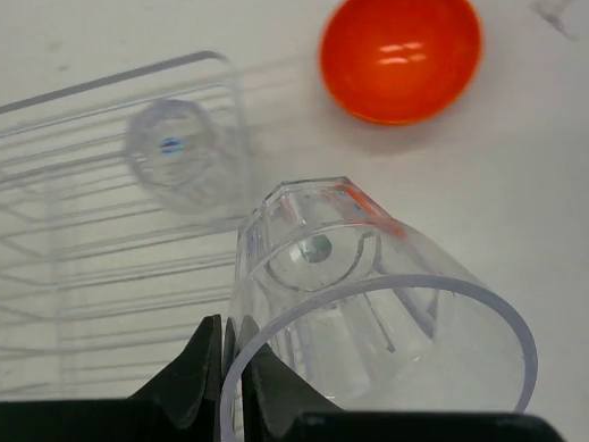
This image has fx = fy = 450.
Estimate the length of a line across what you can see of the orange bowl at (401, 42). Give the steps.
Physical span ~ 11.0 cm
Edge pixels: (320, 52), (480, 52)
Span in the image = 480 - 320 = 160 px
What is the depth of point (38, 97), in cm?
45.2
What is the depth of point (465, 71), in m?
0.313
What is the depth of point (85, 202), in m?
0.428
